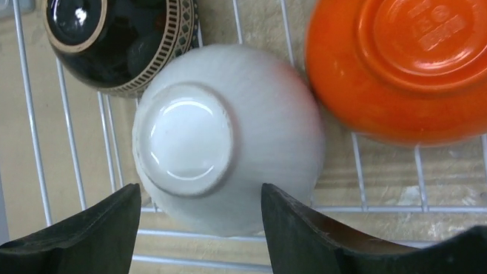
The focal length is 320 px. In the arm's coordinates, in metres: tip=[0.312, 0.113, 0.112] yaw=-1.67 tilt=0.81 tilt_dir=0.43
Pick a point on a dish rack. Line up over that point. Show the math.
Dish rack: pixel (360, 201)
Where the gripper would land: (202, 186)
Error right in the image: about 0.065 m
Error up in the image: about -0.028 m
Image right, in the arm's axes = (cos(yaw), sin(yaw)) = (cos(-1.67), sin(-1.67)) = (-0.099, -0.995)
Image up, in the arm's axes = (-sin(yaw), cos(yaw)) = (0.995, -0.099)
Move = error right * image right + error up * image up = 0.065 * (-0.099, -0.995) + (-0.028) * (0.995, -0.099) = (-0.034, -0.062) m
Goal = tip + move = (0.312, 0.113) + (-0.034, -0.062) = (0.278, 0.051) m
Distance to move = sqrt((-0.034)^2 + (-0.062)^2) = 0.071 m
Lined up to begin with (within 0.02 m)? 0.071 >= 0.02, so no
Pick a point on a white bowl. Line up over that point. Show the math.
White bowl: pixel (229, 134)
Where the gripper would land: (202, 186)
Error right in the image: about 0.012 m
Error up in the image: about 0.024 m
Image right, in the arm's axes = (cos(yaw), sin(yaw)) = (cos(-1.67), sin(-1.67)) = (-0.099, -0.995)
Image up, in the arm's axes = (-sin(yaw), cos(yaw)) = (0.995, -0.099)
Move = error right * image right + error up * image up = 0.012 * (-0.099, -0.995) + 0.024 * (0.995, -0.099) = (0.023, -0.014) m
Goal = tip + move = (0.312, 0.113) + (0.023, -0.014) = (0.335, 0.099) m
Distance to move = sqrt(0.023^2 + (-0.014)^2) = 0.027 m
Lined up to begin with (within 0.02 m)? 0.027 >= 0.02, so no
